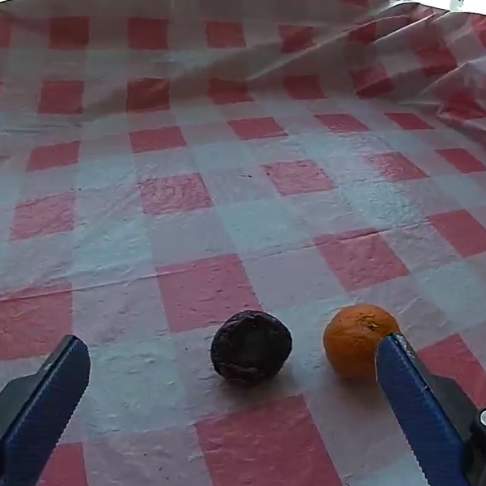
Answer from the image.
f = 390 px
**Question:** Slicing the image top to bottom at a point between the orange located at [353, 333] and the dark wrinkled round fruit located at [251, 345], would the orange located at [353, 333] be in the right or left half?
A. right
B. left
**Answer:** A

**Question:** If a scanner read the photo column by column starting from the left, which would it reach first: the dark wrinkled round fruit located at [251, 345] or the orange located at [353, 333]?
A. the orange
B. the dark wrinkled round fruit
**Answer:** B

